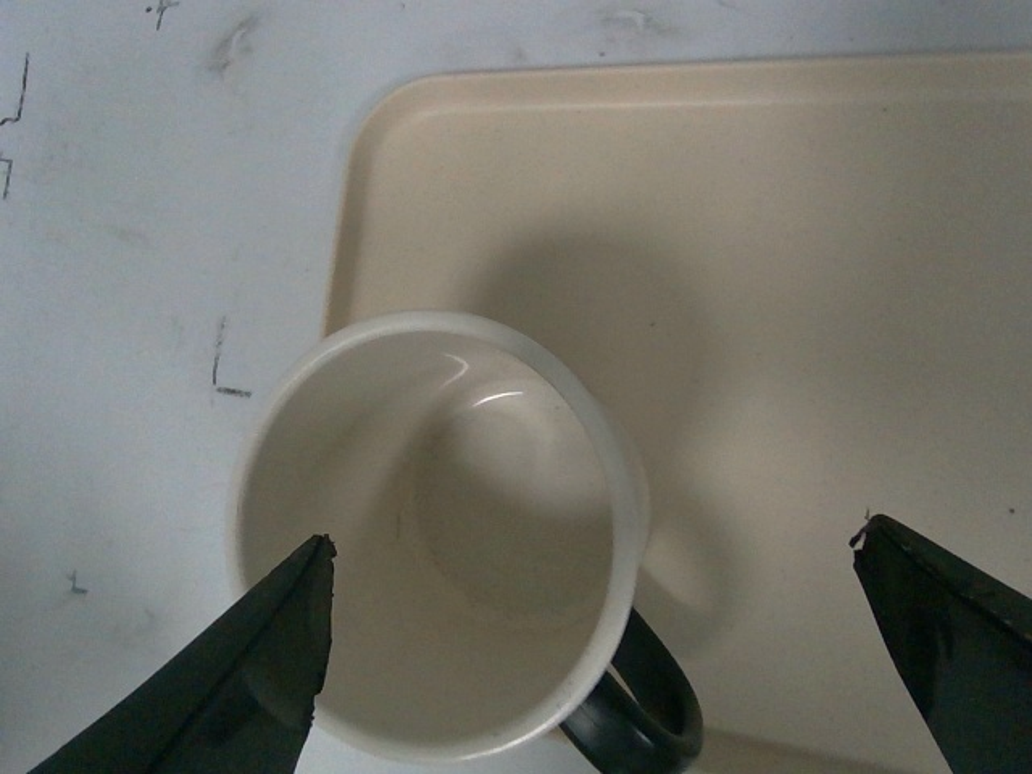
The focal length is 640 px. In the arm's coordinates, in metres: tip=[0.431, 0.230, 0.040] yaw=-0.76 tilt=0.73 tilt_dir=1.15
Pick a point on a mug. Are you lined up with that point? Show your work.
Mug: pixel (474, 487)
Where the gripper would land if lowered vertically: (597, 530)
Offset right in the picture ≈ -0.055 m
Offset up in the picture ≈ 0.010 m
Picture right, in the arm's axes = (cos(yaw), sin(yaw)) = (cos(-0.76), sin(-0.76)) = (0.725, -0.689)
Picture up, in the arm's axes = (-sin(yaw), cos(yaw)) = (0.689, 0.725)
Move = offset right × picture right + offset up × picture up = -0.055 × (0.725, -0.689) + 0.010 × (0.689, 0.725) = (-0.033, 0.045) m
Goal = tip + move = (0.431, 0.230) + (-0.033, 0.045) = (0.398, 0.275) m
Length of the move = √((-0.033)² + 0.045²) = 0.056 m
Lined up (within 0.02 m)? 0.056 ≥ 0.02, so no
